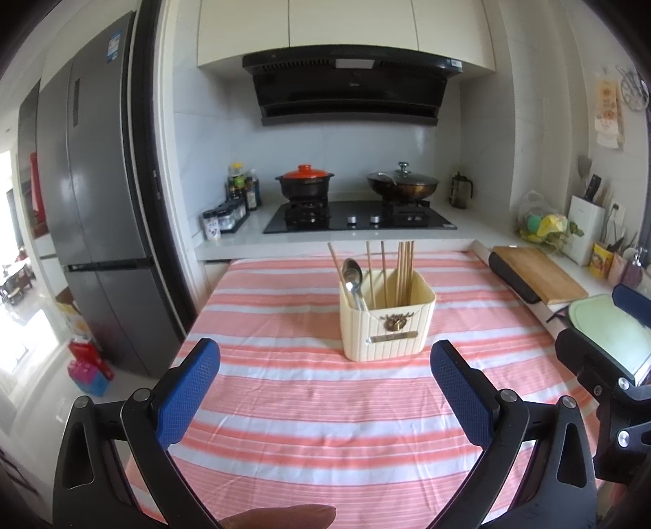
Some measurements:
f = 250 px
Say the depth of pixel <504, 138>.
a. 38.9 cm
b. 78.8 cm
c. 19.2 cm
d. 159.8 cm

b.

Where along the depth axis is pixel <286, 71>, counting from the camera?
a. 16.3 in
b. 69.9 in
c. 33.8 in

c.

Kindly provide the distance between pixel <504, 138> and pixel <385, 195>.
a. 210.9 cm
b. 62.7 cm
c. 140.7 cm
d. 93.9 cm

b.

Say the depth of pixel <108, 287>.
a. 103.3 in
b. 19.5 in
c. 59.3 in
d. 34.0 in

d.

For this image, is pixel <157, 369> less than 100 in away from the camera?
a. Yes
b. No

a.

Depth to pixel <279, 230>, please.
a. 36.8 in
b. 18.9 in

a.

